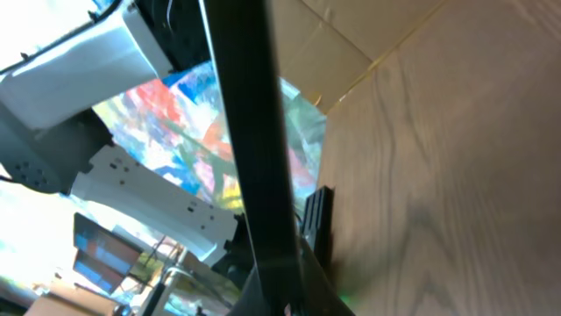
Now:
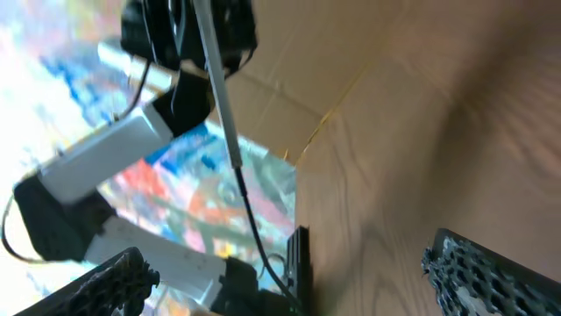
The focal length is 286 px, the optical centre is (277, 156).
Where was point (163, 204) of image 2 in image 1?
[177, 130]
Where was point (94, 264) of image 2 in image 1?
[83, 198]
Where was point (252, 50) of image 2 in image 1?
moved
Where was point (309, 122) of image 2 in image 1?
[355, 66]
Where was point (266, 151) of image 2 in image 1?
[296, 92]
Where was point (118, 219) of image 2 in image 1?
[115, 148]
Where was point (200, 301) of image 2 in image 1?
[201, 259]
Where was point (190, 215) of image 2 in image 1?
[204, 146]
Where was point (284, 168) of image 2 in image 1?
[313, 115]
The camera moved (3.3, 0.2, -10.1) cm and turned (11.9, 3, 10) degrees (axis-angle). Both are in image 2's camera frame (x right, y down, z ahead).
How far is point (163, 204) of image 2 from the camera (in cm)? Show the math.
In image 1: (177, 130)
Lens distortion: small
Corrected for the turn = (177, 130) rotated by (-11.9, -3, -10) degrees = (161, 209)
Disparity in y = 209 - 204 = 5 px, too small to triangulate
Depth by eye ~ 116.8 cm
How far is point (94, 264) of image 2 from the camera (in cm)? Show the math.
In image 1: (83, 198)
Lens distortion: small
Corrected for the turn = (83, 198) rotated by (-11.9, -3, -10) degrees = (63, 303)
Disparity in y = 303 - 264 = 39 px
Pixels from centre = 303 - 156 = 147 px
Depth = (focal length * move down - pixels from centre * move ahead) / disparity = (286 * 0.2 - 147 * (-10.1)) / 39 = (57.2 - (-1484.7)) / 39 = 1541.9 / 39 = 39.5 cm
